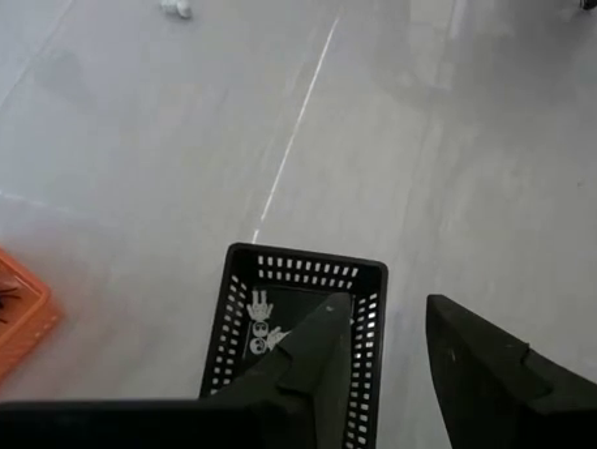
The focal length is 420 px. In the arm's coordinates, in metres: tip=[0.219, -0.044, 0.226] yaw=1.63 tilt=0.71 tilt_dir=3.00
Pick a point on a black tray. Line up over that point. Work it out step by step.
Black tray: at (303, 279)
Going straight down, the gripper lands at: (313, 366)
Gap right in the picture: about -0.012 m
Gap up in the picture: about 0.063 m
Picture right, in the arm's axes = (cos(yaw), sin(yaw)) = (cos(1.63), sin(1.63)) = (-0.059, 0.998)
Picture up, in the arm's axes = (-sin(yaw), cos(yaw)) = (-0.998, -0.059)
Move = gap right * picture right + gap up * picture up = -0.012 * (-0.059, 0.998) + 0.063 * (-0.998, -0.059) = (-0.062, -0.016) m
New position = tip + move = (0.219, -0.044) + (-0.062, -0.016) = (0.157, -0.060) m
Distance to move = sqrt((-0.062)^2 + (-0.016)^2) = 0.064 m
Lined up to begin with (within 0.02 m)? 0.064 >= 0.02, so no
